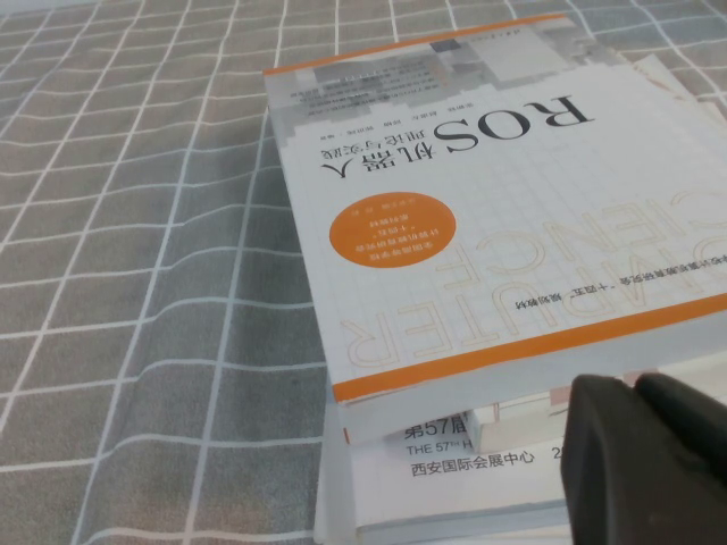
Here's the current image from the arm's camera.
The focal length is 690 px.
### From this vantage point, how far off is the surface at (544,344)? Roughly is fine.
Looks like 0.23m.

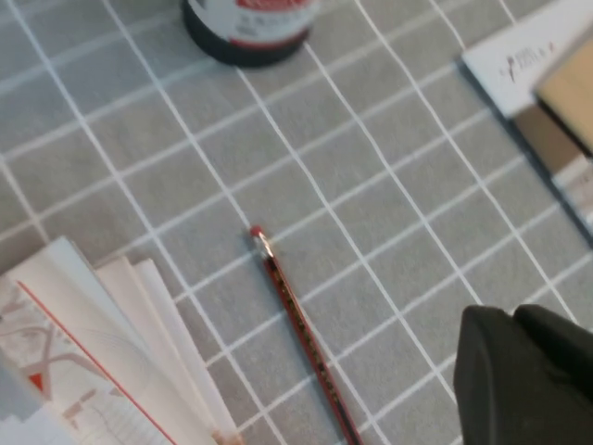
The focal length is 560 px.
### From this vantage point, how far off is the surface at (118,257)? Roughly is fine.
Looks like 0.31m.

